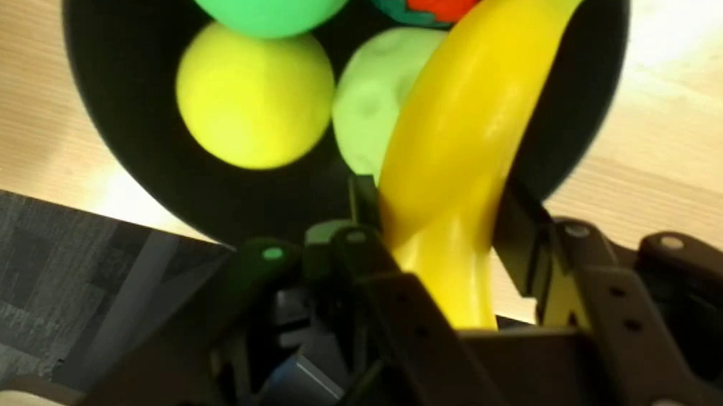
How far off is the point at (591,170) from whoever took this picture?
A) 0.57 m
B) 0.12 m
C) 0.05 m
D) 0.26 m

D

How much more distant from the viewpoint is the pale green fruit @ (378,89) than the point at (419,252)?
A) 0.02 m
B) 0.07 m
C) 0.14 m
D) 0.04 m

D

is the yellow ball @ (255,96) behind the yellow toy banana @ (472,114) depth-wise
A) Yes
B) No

A

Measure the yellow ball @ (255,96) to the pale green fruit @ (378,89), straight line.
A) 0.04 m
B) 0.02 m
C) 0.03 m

A

